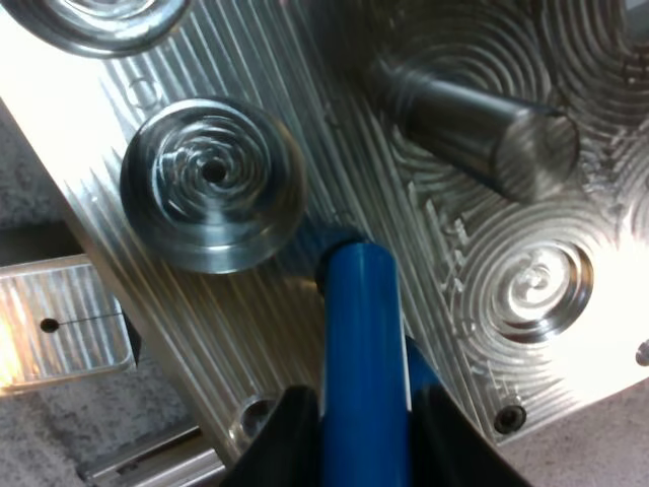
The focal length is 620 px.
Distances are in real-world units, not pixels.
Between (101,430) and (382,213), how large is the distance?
0.456 ft

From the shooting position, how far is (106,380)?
215 millimetres

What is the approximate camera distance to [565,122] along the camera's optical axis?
10.4 centimetres

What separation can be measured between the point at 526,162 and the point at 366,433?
0.053m

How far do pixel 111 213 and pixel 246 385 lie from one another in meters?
0.056

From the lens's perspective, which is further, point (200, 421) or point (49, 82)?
point (200, 421)

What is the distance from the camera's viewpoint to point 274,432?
0.280 feet

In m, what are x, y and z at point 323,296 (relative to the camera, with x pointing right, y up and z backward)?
(-0.002, -0.011, -0.155)

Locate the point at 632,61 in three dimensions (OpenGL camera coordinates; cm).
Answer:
(7.2, 4.6, -15.0)

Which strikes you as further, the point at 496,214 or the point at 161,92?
the point at 496,214

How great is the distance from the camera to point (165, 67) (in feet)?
0.417

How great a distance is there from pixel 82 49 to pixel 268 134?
40mm

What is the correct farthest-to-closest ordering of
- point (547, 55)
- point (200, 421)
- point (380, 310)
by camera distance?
point (200, 421) > point (547, 55) > point (380, 310)

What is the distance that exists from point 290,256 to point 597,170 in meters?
0.081

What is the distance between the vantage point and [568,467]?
28.4 cm

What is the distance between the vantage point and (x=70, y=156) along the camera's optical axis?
0.130 m

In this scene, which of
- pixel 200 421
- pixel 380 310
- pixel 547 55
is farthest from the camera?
pixel 200 421

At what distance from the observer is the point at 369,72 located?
0.447 feet

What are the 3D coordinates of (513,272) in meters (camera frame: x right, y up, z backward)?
(0.049, -0.005, -0.166)

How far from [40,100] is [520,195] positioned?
0.312 ft

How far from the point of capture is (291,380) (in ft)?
0.535

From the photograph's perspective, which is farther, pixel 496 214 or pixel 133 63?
pixel 496 214

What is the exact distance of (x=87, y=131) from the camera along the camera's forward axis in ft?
0.422
